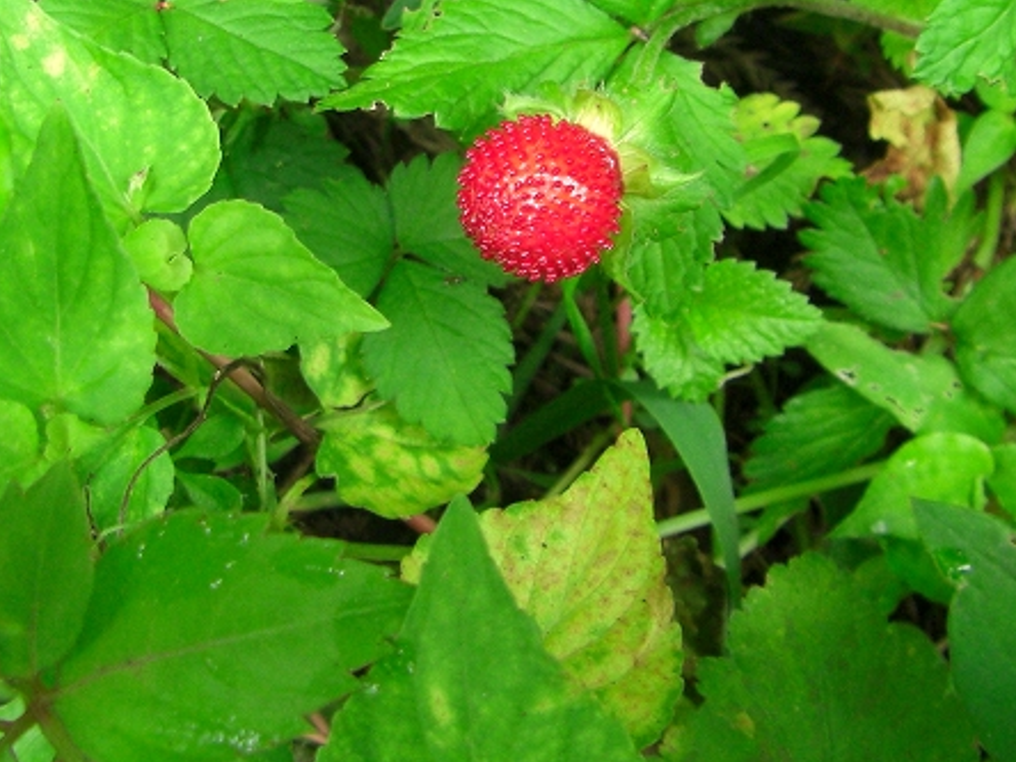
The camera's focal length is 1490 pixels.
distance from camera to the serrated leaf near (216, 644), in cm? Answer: Roughly 9.6cm.
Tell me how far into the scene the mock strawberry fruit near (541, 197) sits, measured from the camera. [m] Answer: Roughly 0.119m.
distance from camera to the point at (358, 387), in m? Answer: Roughly 0.138m.
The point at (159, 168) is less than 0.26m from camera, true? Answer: Yes.
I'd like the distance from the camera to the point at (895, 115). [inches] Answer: Roughly 6.8in.
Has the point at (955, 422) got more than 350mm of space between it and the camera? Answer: No.
